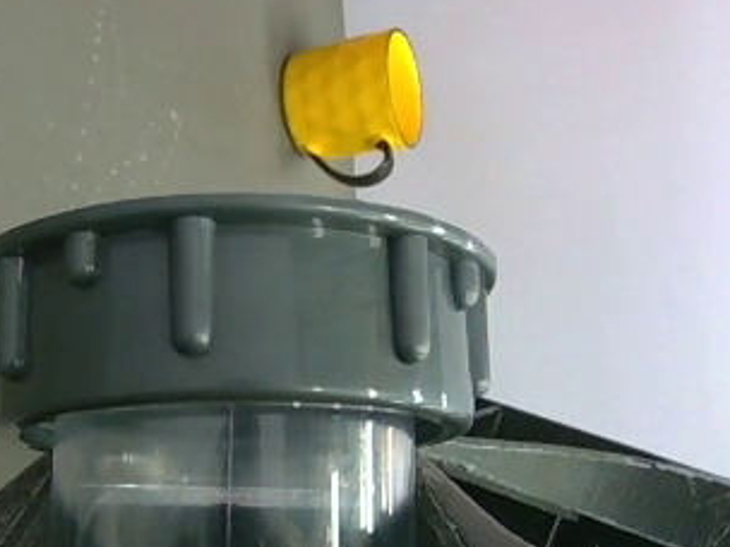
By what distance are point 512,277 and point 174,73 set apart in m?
0.41

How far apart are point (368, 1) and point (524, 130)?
19.5 cm

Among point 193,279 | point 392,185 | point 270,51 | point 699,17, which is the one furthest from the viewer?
point 392,185

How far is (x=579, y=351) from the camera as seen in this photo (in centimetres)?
84.4

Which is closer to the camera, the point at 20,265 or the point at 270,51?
the point at 20,265

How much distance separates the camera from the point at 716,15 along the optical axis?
82.5cm

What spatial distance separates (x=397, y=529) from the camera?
11.7 centimetres

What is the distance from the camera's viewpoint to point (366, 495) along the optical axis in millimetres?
113

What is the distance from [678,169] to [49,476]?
2.535 feet

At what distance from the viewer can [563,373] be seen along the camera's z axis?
84.7 centimetres

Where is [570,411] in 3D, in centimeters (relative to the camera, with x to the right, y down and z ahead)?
(17.6, 12.2, 84.4)

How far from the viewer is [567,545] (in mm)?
263

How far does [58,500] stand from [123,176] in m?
0.40

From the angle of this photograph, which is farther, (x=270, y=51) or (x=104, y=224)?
(x=270, y=51)

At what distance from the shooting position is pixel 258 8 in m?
0.69

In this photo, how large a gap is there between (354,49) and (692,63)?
29.8 cm

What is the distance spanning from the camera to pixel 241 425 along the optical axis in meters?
0.11

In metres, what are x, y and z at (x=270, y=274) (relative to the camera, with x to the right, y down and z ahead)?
(-0.011, 0.000, 0.104)

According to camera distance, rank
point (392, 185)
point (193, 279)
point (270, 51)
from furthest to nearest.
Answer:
point (392, 185)
point (270, 51)
point (193, 279)

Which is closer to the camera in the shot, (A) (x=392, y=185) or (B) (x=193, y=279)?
(B) (x=193, y=279)

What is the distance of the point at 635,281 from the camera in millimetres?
834

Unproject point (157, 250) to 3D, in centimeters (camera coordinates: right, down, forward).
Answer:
(-2.3, -0.3, 10.4)
